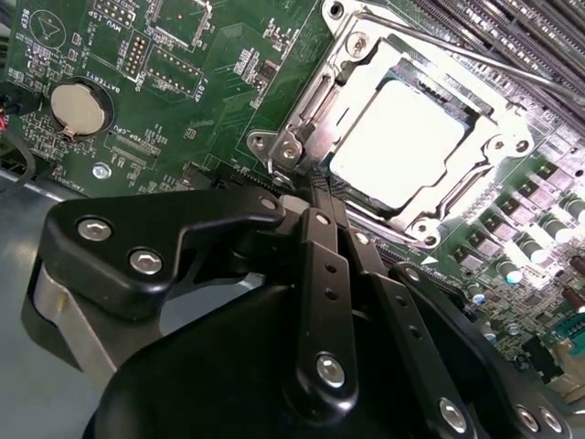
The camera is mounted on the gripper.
The spot at (93,123) is at a depth of 14.0 centimetres.
The camera's distance to the spot at (276,188) comes out to 15.9 centimetres.
Looking at the spot at (322,107) and the spot at (191,230), the one further back is the spot at (322,107).
The camera is separated from the spot at (79,106) by 13.6 centimetres.
The spot at (326,258) sits 9.5 centimetres from the camera.
As the crow flies, the spot at (79,106) to the spot at (326,258) is 11.2 centimetres.
